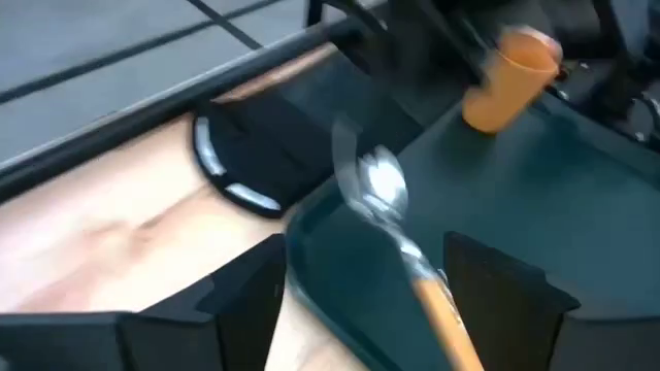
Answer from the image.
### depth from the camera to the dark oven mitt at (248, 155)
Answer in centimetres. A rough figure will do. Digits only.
32

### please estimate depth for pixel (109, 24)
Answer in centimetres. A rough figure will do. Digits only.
185

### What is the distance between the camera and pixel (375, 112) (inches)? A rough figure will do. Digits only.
7

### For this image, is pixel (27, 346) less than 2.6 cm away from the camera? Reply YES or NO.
NO

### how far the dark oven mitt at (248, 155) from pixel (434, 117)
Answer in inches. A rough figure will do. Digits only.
8

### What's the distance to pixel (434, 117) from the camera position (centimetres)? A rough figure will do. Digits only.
18

